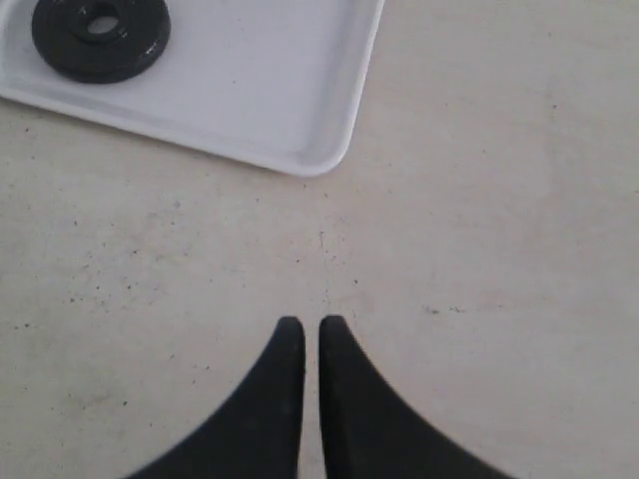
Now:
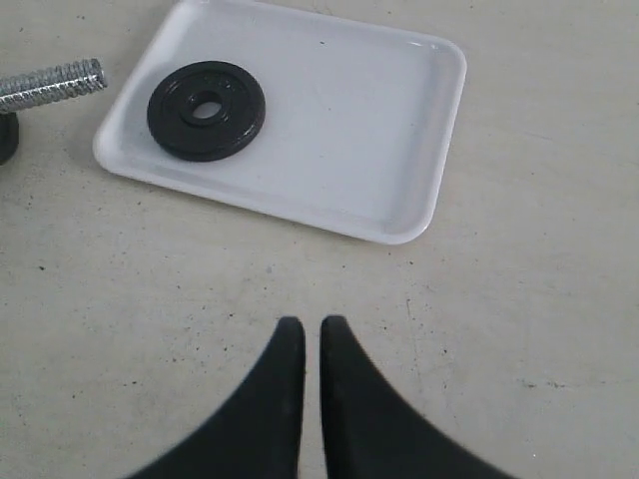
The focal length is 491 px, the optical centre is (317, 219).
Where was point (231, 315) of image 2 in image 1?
[135, 252]
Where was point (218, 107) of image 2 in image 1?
[114, 21]
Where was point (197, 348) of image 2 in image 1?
[98, 287]
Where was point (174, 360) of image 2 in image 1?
[72, 300]
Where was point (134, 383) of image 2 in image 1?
[26, 326]
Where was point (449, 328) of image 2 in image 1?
[361, 260]
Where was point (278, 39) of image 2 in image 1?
out of view
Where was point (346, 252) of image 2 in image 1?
[260, 185]
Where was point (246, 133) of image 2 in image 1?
[148, 52]
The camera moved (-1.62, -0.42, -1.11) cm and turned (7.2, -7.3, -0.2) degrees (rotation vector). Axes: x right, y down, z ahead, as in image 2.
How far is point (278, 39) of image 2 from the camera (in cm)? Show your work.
In image 1: out of view, so can't triangulate
Depth by eye ≈ 42.8 cm
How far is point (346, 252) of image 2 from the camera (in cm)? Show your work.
In image 1: (260, 185)
Lens distortion: small
Without the rotation = (260, 185) rotated by (-7.2, 7.3, 0.2) degrees = (323, 247)
Shift in x = 323 − 346 = -23 px
Pixels from centre = 323 − 317 = 6 px
Depth = (focal length × move right − pixels from centre × move ahead) ÷ shift = (491 × (-1.62) − 6 × (-1.11)) ÷ (-23) = (-795.42 − (-6.66)) ÷ (-23) = -788.76 ÷ (-23) = 34.3 cm
